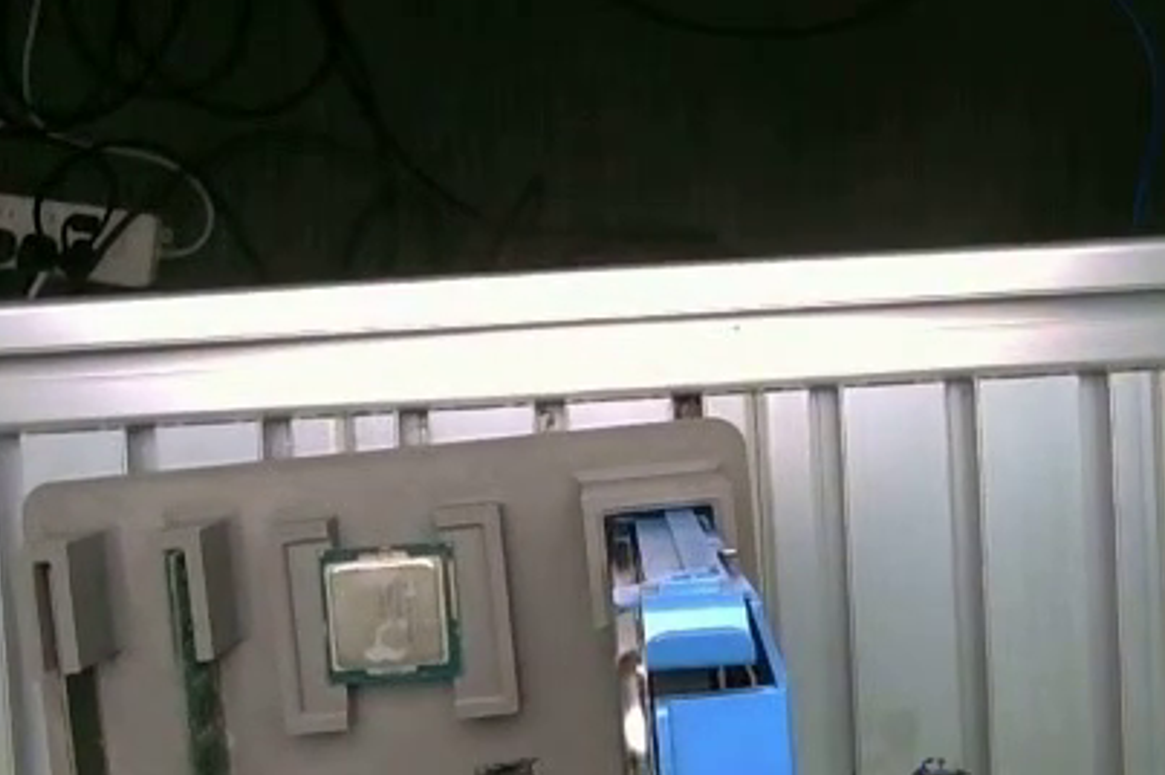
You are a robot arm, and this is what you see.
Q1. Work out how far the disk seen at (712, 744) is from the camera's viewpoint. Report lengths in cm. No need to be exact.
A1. 17 cm

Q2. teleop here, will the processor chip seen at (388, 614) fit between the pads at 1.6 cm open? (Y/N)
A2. N

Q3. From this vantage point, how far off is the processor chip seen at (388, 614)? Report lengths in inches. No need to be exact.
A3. 12 in

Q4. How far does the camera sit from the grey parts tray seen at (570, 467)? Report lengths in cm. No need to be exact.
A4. 32 cm

